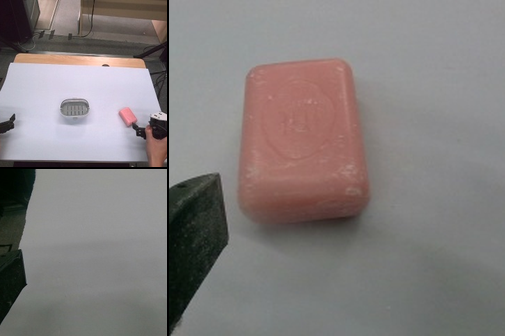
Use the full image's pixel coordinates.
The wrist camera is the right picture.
For my lab report, what is the width of the bar at (301, 140)? Round it. Write numbers in words.
Answer: five centimetres
Where along the depth axis is the bar at (301, 140), counting from the camera? Round it. Write numbers in words.
Answer: twelve centimetres
